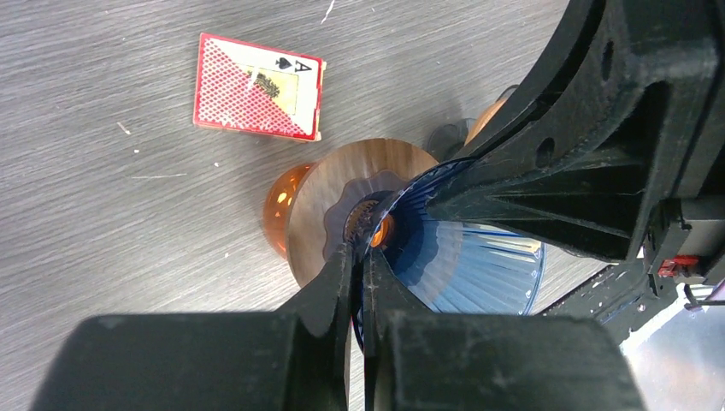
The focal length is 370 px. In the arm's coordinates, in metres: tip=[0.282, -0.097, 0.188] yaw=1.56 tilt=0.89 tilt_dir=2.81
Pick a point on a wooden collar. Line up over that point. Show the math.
Wooden collar: pixel (321, 201)
Going straight down, the gripper lands at: (285, 219)
Offset right in the picture ≈ -0.006 m, after correcting for the viewing angle (in raw pixels, the point is right of the landing spot)
Offset up in the picture ≈ 0.020 m
Picture right, in the arm's axes = (cos(yaw), sin(yaw)) = (cos(1.56), sin(1.56)) = (0.011, 1.000)
Picture up, in the arm's axes = (-sin(yaw), cos(yaw)) = (-1.000, 0.011)
Move = offset right × picture right + offset up × picture up = -0.006 × (0.011, 1.000) + 0.020 × (-1.000, 0.011) = (-0.020, -0.006) m
Target = tip + move = (0.282, -0.097) + (-0.020, -0.006) = (0.262, -0.103) m
Length of the move = √((-0.020)² + (-0.006)²) = 0.021 m
Lined up already (within 0.02 m)? 0.021 ≥ 0.02, so no
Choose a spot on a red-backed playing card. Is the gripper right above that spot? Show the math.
Red-backed playing card: pixel (259, 86)
Going straight down, the gripper lands at: (285, 219)
Offset right in the picture ≈ -0.023 m
Offset up in the picture ≈ 0.104 m
Picture right, in the arm's axes = (cos(yaw), sin(yaw)) = (cos(1.56), sin(1.56)) = (0.011, 1.000)
Picture up, in the arm's axes = (-sin(yaw), cos(yaw)) = (-1.000, 0.011)
Move = offset right × picture right + offset up × picture up = -0.023 × (0.011, 1.000) + 0.104 × (-1.000, 0.011) = (-0.104, -0.022) m
Target = tip + move = (0.282, -0.097) + (-0.104, -0.022) = (0.178, -0.119) m
Length of the move = √((-0.104)² + (-0.022)²) = 0.106 m
Lined up (within 0.02 m)? 0.106 ≥ 0.02, so no
